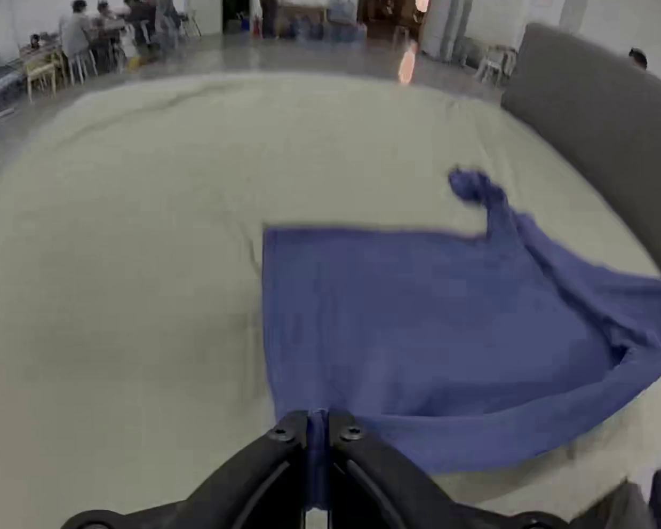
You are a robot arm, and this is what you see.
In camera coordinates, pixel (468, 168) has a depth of 27.1 in.
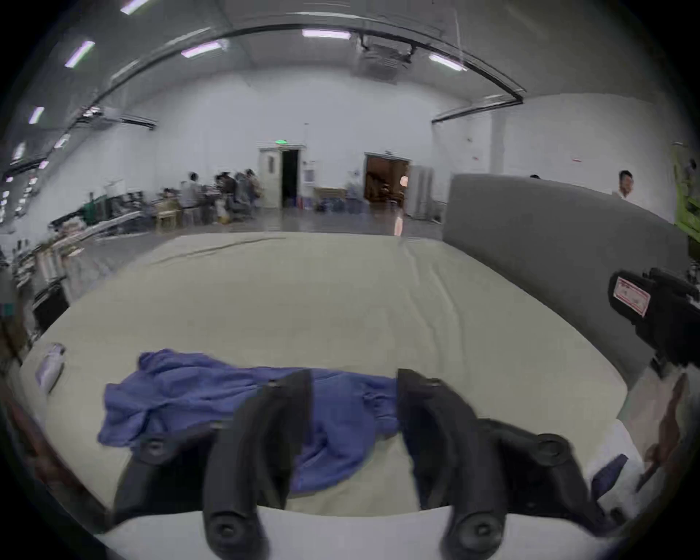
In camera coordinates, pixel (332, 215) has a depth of 224.5 in.
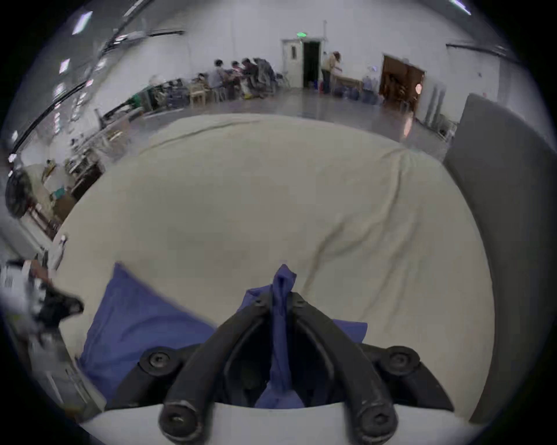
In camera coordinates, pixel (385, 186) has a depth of 17.1 in.
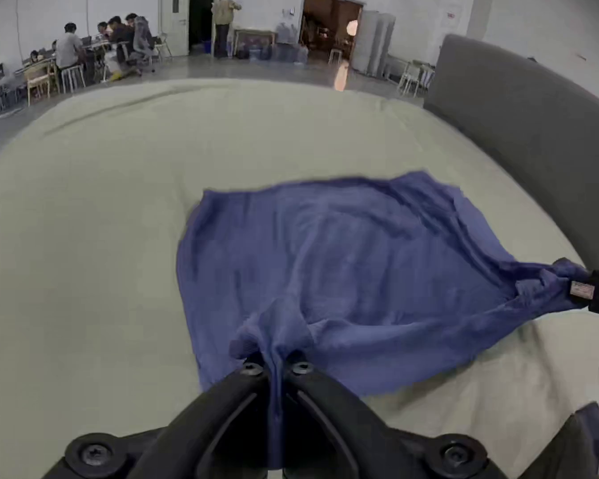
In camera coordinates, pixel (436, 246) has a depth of 12.6 in.
